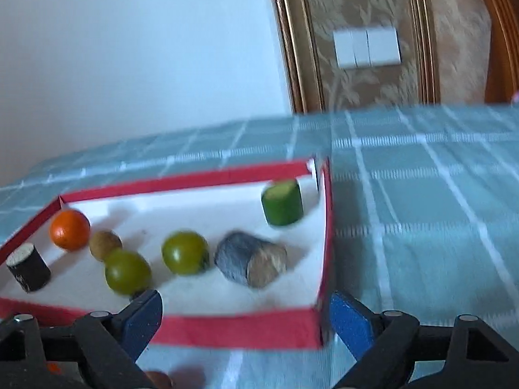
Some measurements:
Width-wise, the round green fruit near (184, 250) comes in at 0.036 m.
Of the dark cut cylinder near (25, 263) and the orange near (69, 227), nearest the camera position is the dark cut cylinder.
